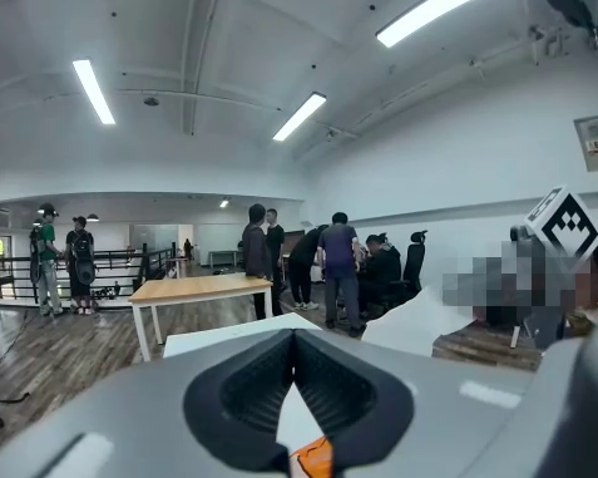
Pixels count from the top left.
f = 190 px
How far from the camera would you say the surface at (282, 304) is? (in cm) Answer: ~298.2 centimetres
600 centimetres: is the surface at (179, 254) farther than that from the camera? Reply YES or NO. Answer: NO
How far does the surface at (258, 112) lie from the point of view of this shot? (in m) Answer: ~2.586 metres
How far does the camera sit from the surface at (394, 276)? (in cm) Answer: ~194.1 centimetres
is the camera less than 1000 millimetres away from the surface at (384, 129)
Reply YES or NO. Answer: NO
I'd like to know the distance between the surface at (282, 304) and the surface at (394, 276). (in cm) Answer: ~179.5 centimetres
